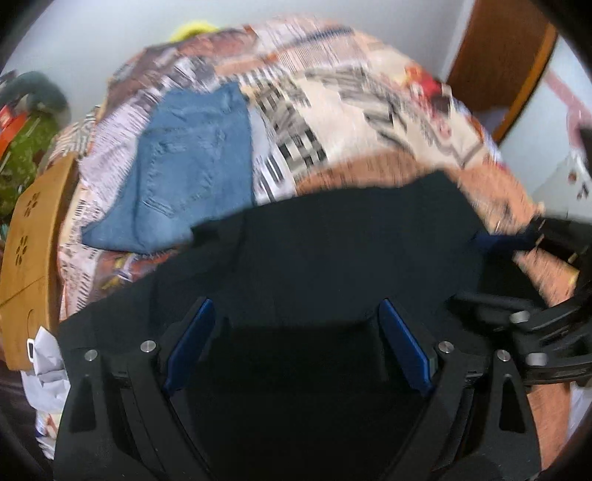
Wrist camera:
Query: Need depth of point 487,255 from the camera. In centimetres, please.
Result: About 13.1 centimetres.
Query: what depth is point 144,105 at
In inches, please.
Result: Maybe 12.5 inches.
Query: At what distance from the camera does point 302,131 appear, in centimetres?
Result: 22.8 centimetres.
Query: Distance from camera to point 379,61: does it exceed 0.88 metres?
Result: no
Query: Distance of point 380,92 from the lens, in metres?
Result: Roughly 0.268 metres from the viewpoint.
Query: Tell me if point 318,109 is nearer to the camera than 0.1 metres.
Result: no
